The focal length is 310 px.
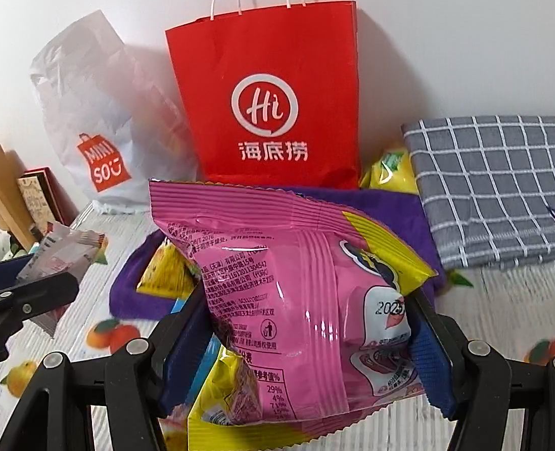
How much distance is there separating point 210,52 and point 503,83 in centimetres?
43.6

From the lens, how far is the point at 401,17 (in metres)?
0.338

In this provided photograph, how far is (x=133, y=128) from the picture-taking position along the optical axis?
0.382 metres

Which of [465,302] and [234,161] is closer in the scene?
[465,302]

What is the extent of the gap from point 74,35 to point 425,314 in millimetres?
455

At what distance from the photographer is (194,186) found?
0.103 m

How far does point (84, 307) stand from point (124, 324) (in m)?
0.086

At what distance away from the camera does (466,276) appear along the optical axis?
0.310 m

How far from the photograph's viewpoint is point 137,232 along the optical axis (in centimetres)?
46.0

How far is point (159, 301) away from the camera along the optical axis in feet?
1.033

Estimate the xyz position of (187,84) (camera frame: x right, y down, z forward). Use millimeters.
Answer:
(-119, -177, 358)

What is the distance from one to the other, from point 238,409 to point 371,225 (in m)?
0.079

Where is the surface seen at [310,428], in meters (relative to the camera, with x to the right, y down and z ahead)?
(0.010, 0.074, 0.096)

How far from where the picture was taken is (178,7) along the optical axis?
378 millimetres

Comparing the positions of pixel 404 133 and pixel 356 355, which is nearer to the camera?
pixel 356 355

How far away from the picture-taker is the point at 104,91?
0.339 metres

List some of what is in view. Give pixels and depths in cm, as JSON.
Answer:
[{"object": "white packet", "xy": [60, 260], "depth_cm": 15.8}, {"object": "red bag", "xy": [272, 93], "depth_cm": 34.5}, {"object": "folded grey checked cloth", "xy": [510, 189], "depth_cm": 34.1}, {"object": "yellow packet", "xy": [391, 169], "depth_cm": 40.6}]

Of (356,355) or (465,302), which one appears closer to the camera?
(356,355)
